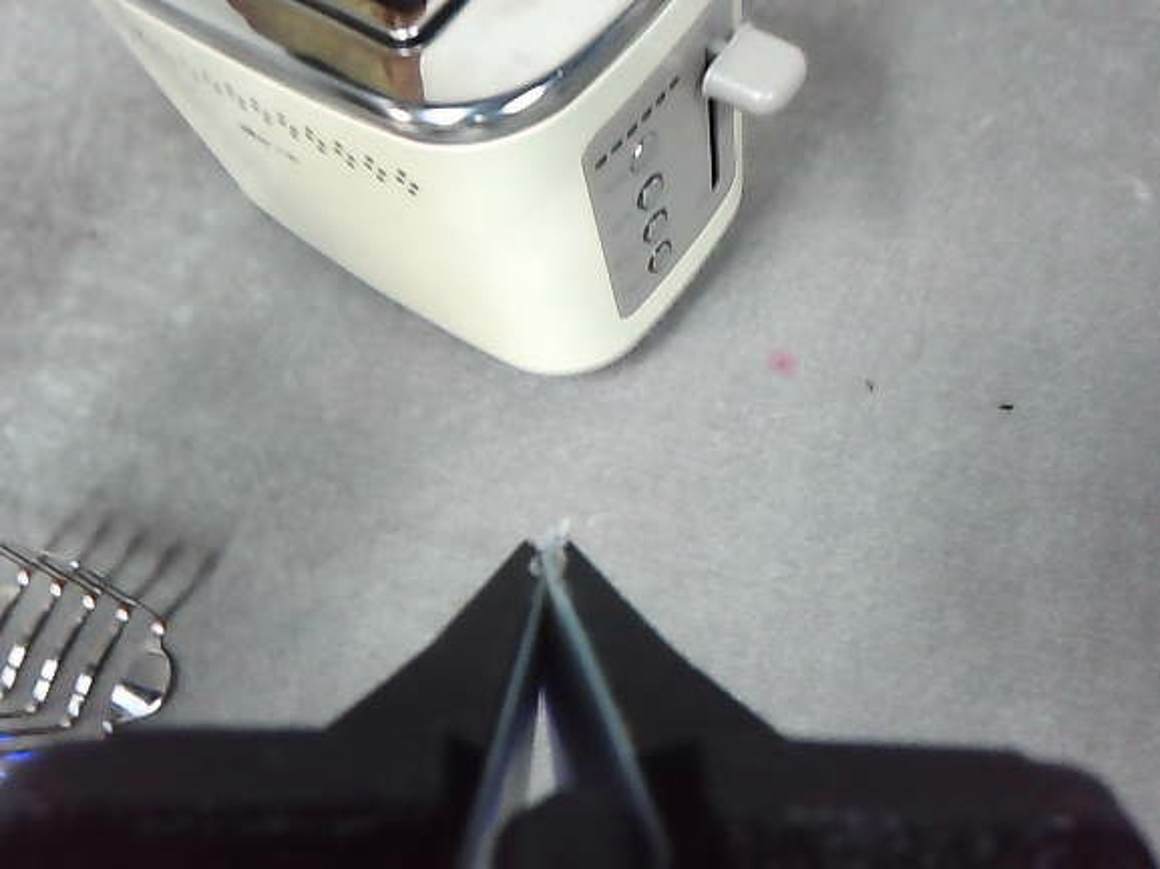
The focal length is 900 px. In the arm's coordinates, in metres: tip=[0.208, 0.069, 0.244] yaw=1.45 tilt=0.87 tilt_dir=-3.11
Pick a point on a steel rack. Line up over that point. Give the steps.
Steel rack: at (45, 608)
Spot straight below the gripper: (667, 749)
Offset right in the image ≈ -0.278 m
Offset up in the image ≈ 0.062 m
Image right, in the arm's axes = (cos(yaw), sin(yaw)) = (cos(1.45), sin(1.45)) = (0.121, 0.993)
Image up, in the arm's axes = (-sin(yaw), cos(yaw)) = (-0.993, 0.121)
Move = offset right × image right + offset up × image up = -0.278 × (0.121, 0.993) + 0.062 × (-0.993, 0.121) = (-0.095, -0.269) m
Target = tip + move = (0.208, 0.069) + (-0.095, -0.269) = (0.113, -0.200) m
Length of the move = √((-0.095)² + (-0.269)²) = 0.285 m
Lined up to begin with (within 0.02 m)? 0.285 ≥ 0.02, so no
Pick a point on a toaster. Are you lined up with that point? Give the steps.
Toaster: at (485, 204)
Spot straight below the gripper: (667, 749)
Offset right in the image ≈ -0.041 m
Offset up in the image ≈ 0.143 m
Image right, in the arm's axes = (cos(yaw), sin(yaw)) = (cos(1.45), sin(1.45)) = (0.121, 0.993)
Image up, in the arm's axes = (-sin(yaw), cos(yaw)) = (-0.993, 0.121)
Move = offset right × image right + offset up × image up = -0.041 × (0.121, 0.993) + 0.143 × (-0.993, 0.121) = (-0.147, -0.023) m
Target = tip + move = (0.208, 0.069) + (-0.147, -0.023) = (0.061, 0.046) m
Length of the move = √((-0.147)² + (-0.023)²) = 0.149 m
Lined up (within 0.02 m)? 0.149 ≥ 0.02, so no
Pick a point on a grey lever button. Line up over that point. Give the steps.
Grey lever button: at (754, 69)
Spot straight below the gripper: (667, 749)
Offset right in the image ≈ 0.046 m
Offset up in the image ≈ 0.195 m
Image right, in the arm's axes = (cos(yaw), sin(yaw)) = (cos(1.45), sin(1.45)) = (0.121, 0.993)
Image up, in the arm's axes = (-sin(yaw), cos(yaw)) = (-0.993, 0.121)
Move = offset right × image right + offset up × image up = 0.046 × (0.121, 0.993) + 0.195 × (-0.993, 0.121) = (-0.188, 0.069) m
Target = tip + move = (0.208, 0.069) + (-0.188, 0.069) = (0.020, 0.138) m
Length of the move = √((-0.188)² + 0.069²) = 0.200 m
Lined up to begin with (within 0.02 m)? 0.200 ≥ 0.02, so no
